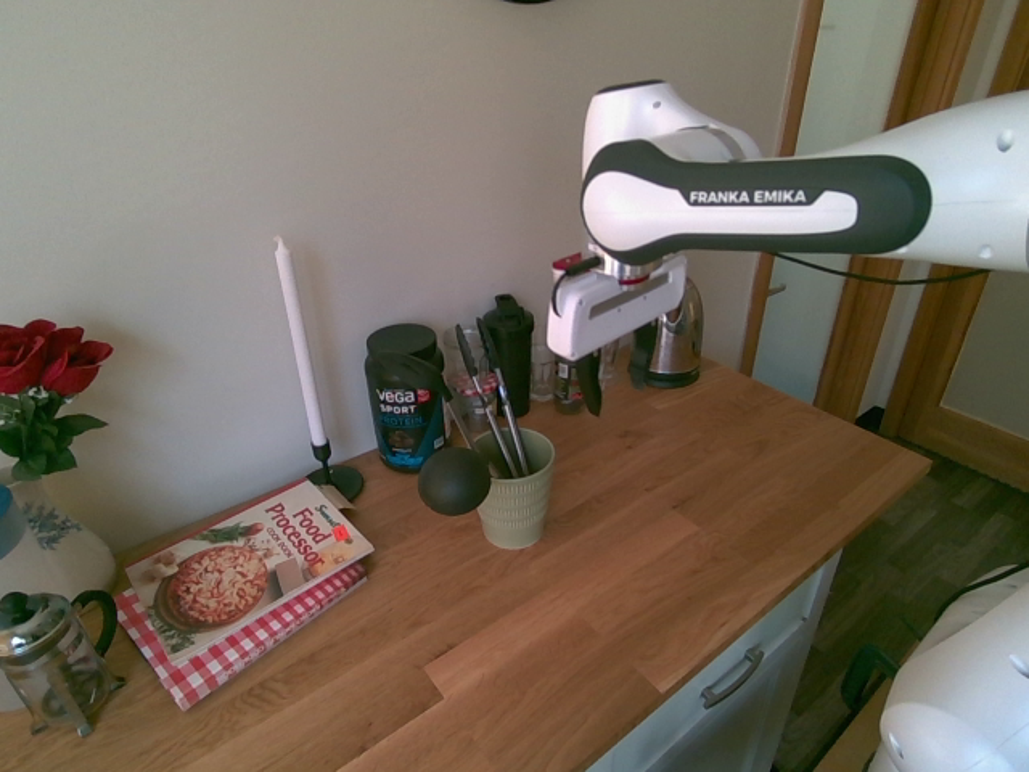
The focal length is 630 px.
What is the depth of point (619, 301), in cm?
68.8
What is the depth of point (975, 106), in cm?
39.0
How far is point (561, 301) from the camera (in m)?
0.646
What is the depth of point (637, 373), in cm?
78.7
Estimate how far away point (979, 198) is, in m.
0.377
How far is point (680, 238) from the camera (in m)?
0.483
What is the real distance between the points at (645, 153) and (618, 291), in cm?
20.9
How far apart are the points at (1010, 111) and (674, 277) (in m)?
0.380
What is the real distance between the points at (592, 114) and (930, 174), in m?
0.307
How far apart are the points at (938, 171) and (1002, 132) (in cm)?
3.6
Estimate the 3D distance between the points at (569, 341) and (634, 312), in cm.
10.0
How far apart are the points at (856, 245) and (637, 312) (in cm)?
31.4
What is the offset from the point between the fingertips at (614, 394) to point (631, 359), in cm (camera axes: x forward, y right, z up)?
0.6, 2.1, 4.4
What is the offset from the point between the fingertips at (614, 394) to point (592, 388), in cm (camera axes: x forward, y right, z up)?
-4.8, -3.4, 0.8
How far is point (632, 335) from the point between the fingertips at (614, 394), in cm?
7.6
